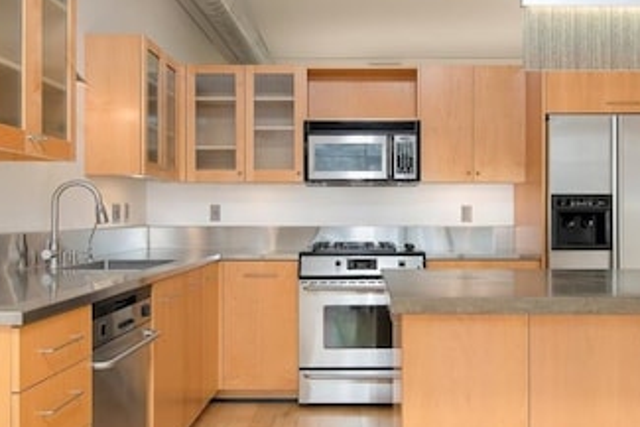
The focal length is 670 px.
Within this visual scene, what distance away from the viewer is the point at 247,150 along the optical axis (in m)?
4.44

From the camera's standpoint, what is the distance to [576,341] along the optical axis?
87.3 inches

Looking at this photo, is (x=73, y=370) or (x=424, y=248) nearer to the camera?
(x=73, y=370)

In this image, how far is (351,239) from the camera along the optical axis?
476 centimetres

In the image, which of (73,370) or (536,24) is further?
(536,24)

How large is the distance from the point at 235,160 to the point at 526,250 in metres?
1.99

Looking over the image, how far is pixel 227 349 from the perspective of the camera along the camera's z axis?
4133 mm

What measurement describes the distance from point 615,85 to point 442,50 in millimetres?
3269

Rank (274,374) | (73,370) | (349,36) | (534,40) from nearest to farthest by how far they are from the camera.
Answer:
(73,370), (534,40), (274,374), (349,36)

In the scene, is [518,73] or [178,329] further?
[518,73]

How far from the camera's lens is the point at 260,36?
20.1ft

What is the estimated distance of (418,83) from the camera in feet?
14.5

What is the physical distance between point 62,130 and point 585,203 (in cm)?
283

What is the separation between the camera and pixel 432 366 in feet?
7.40

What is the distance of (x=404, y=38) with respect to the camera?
21.0ft

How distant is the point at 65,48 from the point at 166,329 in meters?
1.27

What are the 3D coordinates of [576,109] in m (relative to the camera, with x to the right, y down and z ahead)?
(1.51, -0.62, 3.83)

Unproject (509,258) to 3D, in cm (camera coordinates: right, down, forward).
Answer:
(117, 28, 409)

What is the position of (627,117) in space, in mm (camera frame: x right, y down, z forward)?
(1782, -561, 3771)

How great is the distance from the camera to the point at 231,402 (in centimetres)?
416

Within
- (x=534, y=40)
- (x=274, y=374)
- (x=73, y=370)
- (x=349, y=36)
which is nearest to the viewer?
(x=73, y=370)

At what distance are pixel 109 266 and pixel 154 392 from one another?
0.79 m

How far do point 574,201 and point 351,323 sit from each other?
1506 millimetres
